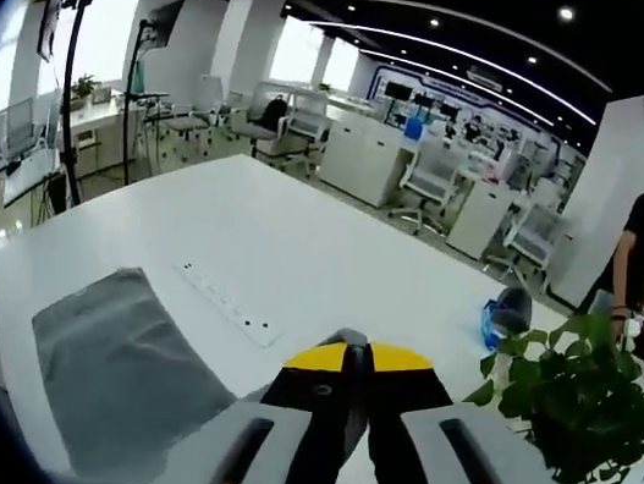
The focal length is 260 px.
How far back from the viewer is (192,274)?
0.519 metres

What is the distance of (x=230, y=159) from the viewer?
1075 millimetres

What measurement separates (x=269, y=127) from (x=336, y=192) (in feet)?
3.646

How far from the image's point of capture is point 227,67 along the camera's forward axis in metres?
3.587

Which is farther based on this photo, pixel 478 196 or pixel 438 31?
pixel 438 31

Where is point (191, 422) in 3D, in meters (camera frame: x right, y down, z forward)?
(-0.205, 0.272, 0.281)

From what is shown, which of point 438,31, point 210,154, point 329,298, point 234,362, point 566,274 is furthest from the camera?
point 438,31

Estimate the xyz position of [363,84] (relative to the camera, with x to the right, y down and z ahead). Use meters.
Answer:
(0.967, -3.972, 5.608)

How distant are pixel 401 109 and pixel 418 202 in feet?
10.703

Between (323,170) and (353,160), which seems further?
(323,170)

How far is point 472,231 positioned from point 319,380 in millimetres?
2701

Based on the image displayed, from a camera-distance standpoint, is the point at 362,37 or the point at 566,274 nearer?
the point at 566,274

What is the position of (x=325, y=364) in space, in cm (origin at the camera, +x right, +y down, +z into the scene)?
(0.0, 4.8, 9.4)

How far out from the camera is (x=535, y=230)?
1.775 meters

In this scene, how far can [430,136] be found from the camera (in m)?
2.467

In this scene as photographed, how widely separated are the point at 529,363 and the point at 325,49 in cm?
715.0

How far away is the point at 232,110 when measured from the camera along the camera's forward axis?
3205 millimetres

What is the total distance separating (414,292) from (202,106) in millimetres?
3636

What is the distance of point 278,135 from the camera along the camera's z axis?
103.56 inches

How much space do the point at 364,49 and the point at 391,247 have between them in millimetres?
6788

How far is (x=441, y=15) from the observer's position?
2.742 m

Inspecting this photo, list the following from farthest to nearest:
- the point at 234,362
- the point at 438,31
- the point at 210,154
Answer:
the point at 438,31 → the point at 210,154 → the point at 234,362

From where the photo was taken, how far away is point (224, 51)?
3474mm
